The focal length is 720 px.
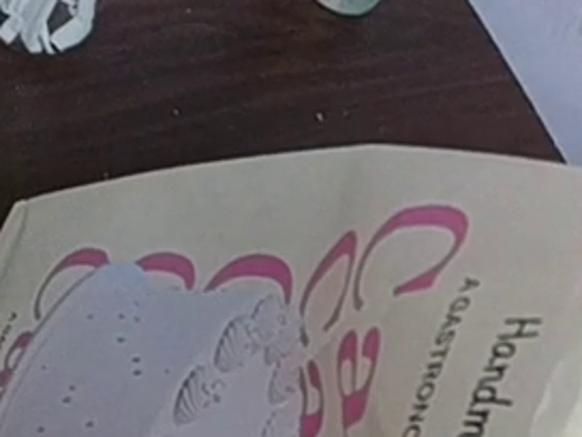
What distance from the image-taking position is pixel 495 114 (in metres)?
0.602

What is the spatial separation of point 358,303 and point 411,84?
0.456 meters

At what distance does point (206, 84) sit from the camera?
0.466m

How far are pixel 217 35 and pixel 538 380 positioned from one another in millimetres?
433

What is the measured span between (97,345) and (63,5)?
26.8 cm

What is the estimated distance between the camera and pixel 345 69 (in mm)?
536

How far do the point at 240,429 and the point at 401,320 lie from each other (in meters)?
0.047

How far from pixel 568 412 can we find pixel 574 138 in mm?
641

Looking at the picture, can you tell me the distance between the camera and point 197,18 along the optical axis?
1.609ft

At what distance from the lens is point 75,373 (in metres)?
0.190

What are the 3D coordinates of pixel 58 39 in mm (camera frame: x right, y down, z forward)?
(-142, -108, 416)

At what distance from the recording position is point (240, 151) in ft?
1.483

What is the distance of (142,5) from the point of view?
1.554 feet

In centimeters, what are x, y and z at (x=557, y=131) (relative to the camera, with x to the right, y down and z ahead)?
(26.5, -9.2, 68.9)

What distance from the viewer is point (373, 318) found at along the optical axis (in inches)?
5.05

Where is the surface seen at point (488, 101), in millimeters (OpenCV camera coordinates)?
(169, -104, 607)

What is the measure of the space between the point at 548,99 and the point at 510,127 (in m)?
0.117

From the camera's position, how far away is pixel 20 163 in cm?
37.9
